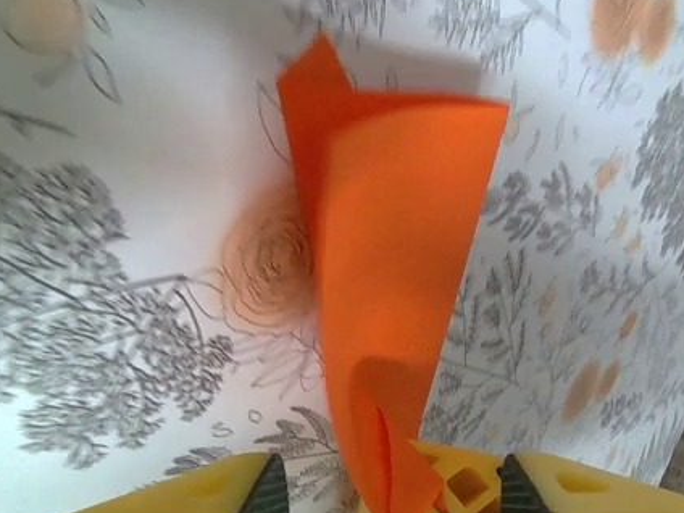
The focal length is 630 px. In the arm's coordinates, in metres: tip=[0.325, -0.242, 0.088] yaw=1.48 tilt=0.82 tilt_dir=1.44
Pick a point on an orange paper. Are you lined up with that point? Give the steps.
Orange paper: at (394, 165)
Going straight down, the gripper lands at: (152, 307)
Offset right in the picture ≈ 0.067 m
Offset up in the picture ≈ 0.017 m
Picture right, in the arm's axes = (cos(yaw), sin(yaw)) = (cos(1.48), sin(1.48)) = (0.091, 0.996)
Picture up, in the arm's axes = (-sin(yaw), cos(yaw)) = (-0.996, 0.091)
Move = offset right × picture right + offset up × picture up = 0.067 × (0.091, 0.996) + 0.017 × (-0.996, 0.091) = (-0.011, 0.068) m
Goal = tip + move = (0.325, -0.242) + (-0.011, 0.068) = (0.314, -0.174) m
Length of the move = √((-0.011)² + 0.068²) = 0.069 m
Lined up (within 0.02 m)? 0.069 ≥ 0.02, so no
